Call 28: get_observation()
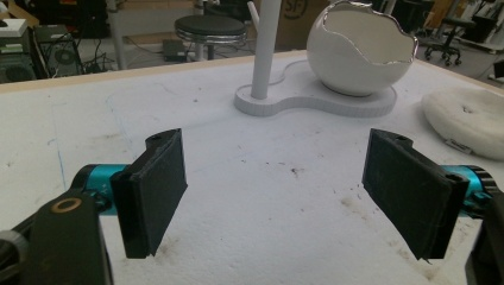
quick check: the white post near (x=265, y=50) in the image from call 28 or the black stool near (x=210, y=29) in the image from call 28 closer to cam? Of the two, the white post near (x=265, y=50) in the image from call 28 and the black stool near (x=210, y=29) in the image from call 28, the one nearest the camera is the white post.
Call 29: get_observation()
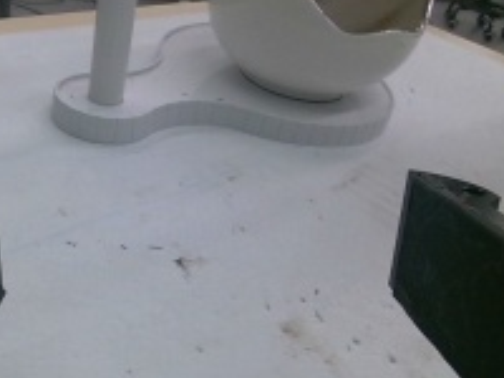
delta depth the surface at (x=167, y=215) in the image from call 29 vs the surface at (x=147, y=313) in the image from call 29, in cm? Compared with the surface at (x=147, y=313) in the image from call 29, the surface at (x=167, y=215) in the image from call 29 is farther from the lens by 5.2 centimetres.
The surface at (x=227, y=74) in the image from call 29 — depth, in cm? In camera coordinates, the surface at (x=227, y=74) in the image from call 29 has a depth of 37.5 centimetres.
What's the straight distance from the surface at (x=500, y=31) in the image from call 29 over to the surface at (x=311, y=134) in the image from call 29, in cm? The Euclidean distance from the surface at (x=500, y=31) in the image from call 29 to the surface at (x=311, y=134) in the image from call 29 measures 360.4 centimetres.
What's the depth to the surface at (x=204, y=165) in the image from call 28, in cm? From where the picture was taken, the surface at (x=204, y=165) in the image from call 28 is about 22.9 centimetres away.
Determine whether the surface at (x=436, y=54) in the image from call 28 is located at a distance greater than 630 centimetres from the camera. no
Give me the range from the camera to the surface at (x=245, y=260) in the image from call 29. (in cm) The surface at (x=245, y=260) in the image from call 29 appears at a camera distance of 24.2 centimetres.
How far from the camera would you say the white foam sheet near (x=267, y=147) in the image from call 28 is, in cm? The white foam sheet near (x=267, y=147) in the image from call 28 lies at roughly 26.1 centimetres from the camera.
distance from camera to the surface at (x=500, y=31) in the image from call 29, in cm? In camera coordinates, the surface at (x=500, y=31) in the image from call 29 has a depth of 354.6 centimetres.
